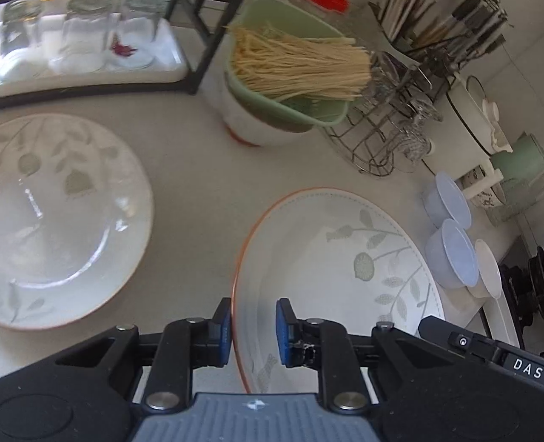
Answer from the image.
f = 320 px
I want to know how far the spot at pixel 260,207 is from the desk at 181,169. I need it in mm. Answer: 90mm.
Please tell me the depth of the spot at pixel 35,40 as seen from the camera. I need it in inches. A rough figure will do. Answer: 9in.
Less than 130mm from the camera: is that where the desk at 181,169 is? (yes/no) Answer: No.
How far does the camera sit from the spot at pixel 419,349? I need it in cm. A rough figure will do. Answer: 8cm.
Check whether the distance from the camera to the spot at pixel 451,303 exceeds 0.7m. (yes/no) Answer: No.
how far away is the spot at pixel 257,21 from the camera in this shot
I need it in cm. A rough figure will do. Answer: 29cm.
